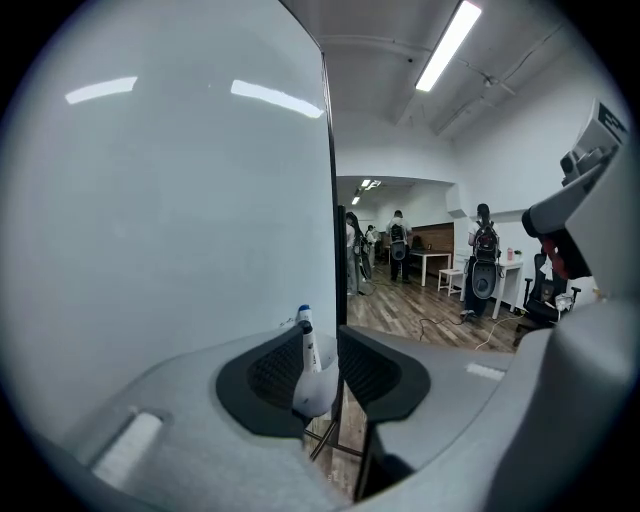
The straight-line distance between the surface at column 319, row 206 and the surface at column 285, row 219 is 10.1 cm.
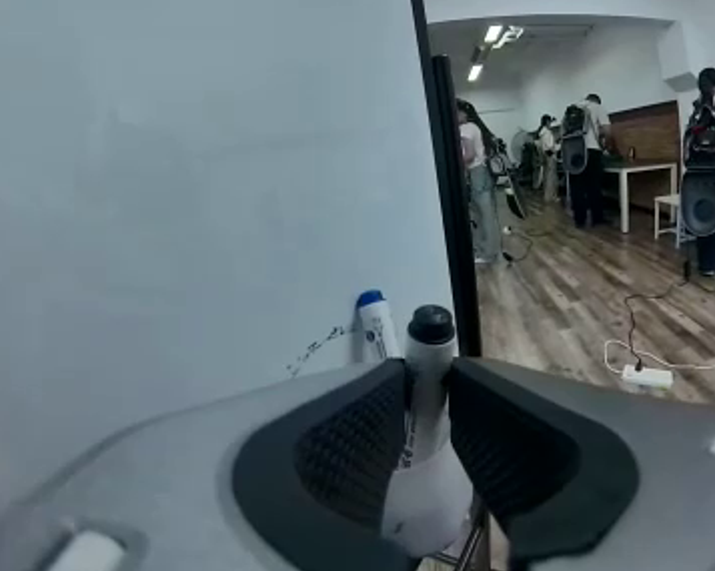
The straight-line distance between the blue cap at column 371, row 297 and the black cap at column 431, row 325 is 7.9 cm.
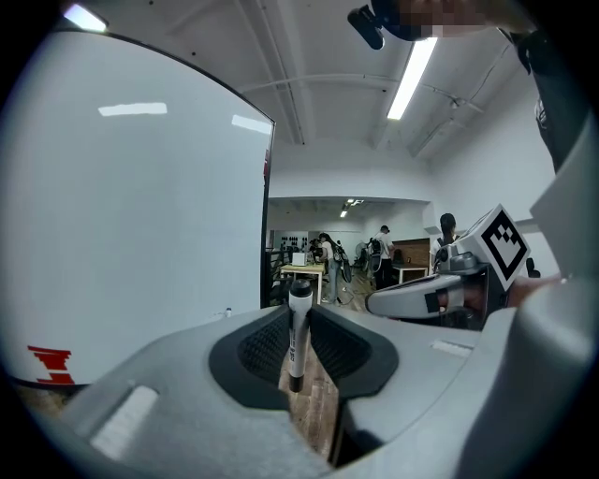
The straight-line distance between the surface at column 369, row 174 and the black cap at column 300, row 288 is 310.9 cm.
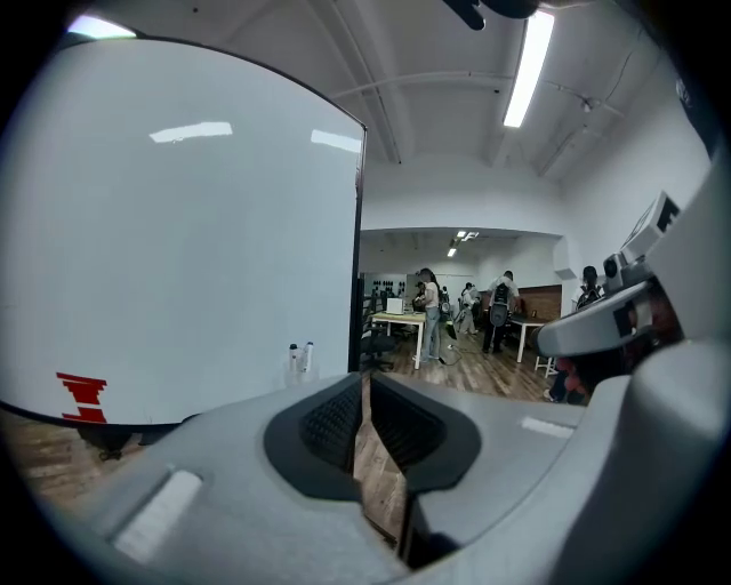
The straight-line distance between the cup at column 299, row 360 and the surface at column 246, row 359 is 12.1 cm.
